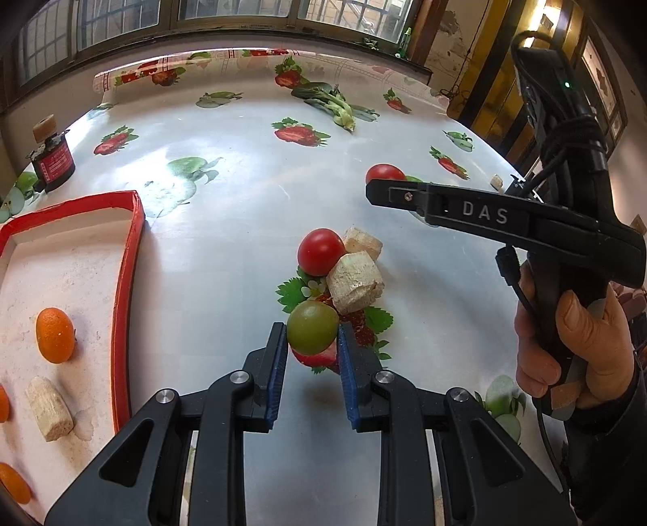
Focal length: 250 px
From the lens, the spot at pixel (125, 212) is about 0.161 m away.
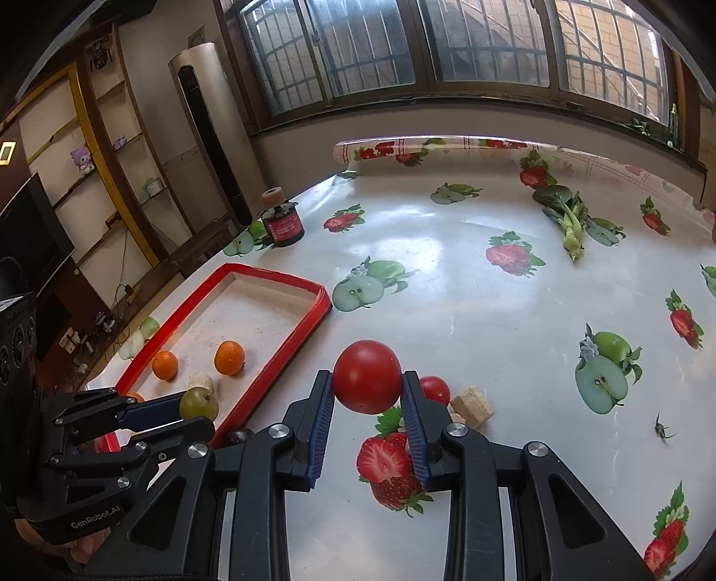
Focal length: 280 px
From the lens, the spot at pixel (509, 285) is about 0.262 m away.
